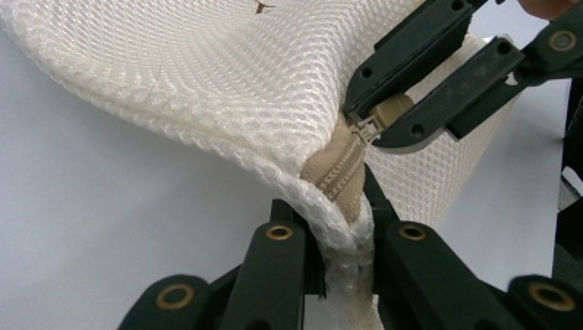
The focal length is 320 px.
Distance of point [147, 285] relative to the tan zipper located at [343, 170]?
0.071 meters
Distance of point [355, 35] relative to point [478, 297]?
0.089 meters
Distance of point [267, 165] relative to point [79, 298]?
0.069 meters
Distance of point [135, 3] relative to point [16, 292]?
0.112 meters
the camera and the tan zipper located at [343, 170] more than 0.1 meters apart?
nope
